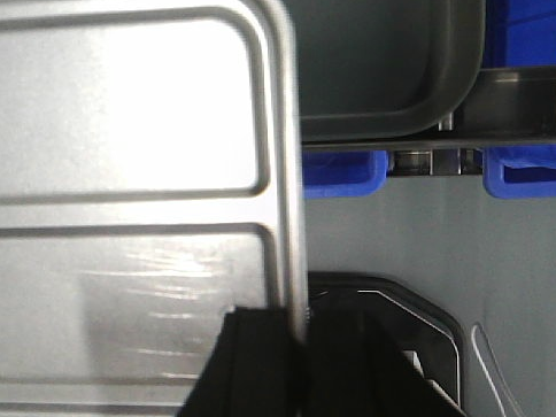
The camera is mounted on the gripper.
### For my depth test, please say which of point x=224, y=280 and point x=393, y=388 is the farther object.
point x=224, y=280

### Measure point x=371, y=255 to point x=471, y=70, straight line. Say it as you would aloud.
seven hundred seventy-two millimetres

### If I'm looking through this camera, how far away is point x=371, y=255? Say it as you would aloud.
nine hundred eighty-eight millimetres

### Point x=471, y=70 or point x=108, y=211, which one's closer?
point x=108, y=211

